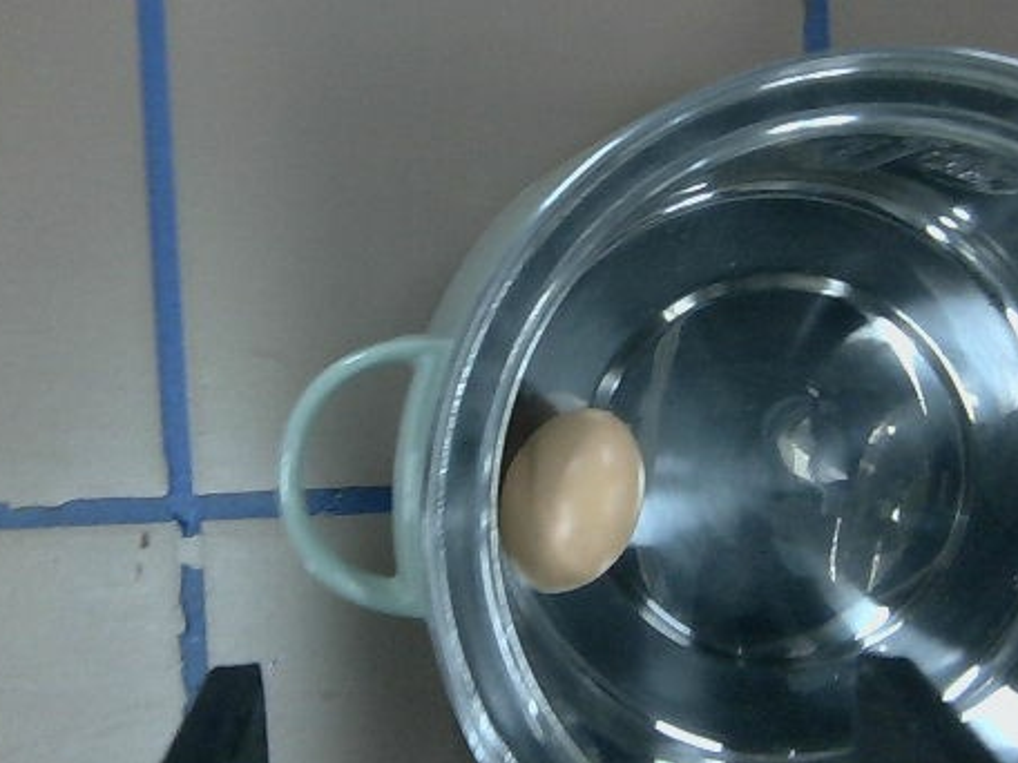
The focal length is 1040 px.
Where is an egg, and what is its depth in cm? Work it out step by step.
Pixel: (572, 487)
Endpoints: (570, 411), (570, 590)
Size in the image = 590 - 411 = 179 px
Real size ≈ 5.4 cm
Depth = focal length * real size / size in the image = 1040 * 5.4 / 179 = 31.4 cm
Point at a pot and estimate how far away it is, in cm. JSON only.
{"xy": [865, 286], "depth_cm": 35.3}
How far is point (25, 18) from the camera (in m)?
0.37
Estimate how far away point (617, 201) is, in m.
0.26
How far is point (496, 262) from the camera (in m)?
0.26
